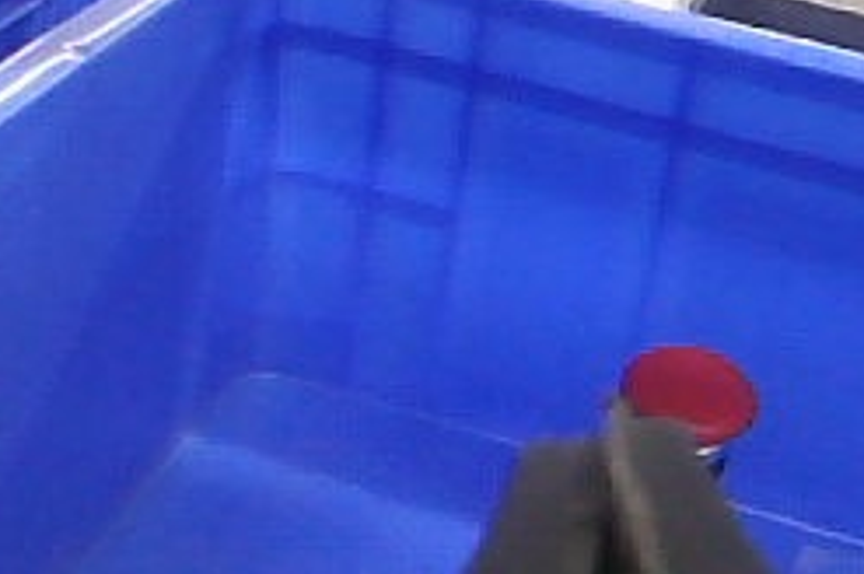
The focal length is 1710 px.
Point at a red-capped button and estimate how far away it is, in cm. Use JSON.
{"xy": [697, 390], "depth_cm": 45.7}
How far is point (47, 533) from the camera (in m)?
0.439
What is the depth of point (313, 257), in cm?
52.8
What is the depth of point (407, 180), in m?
0.510
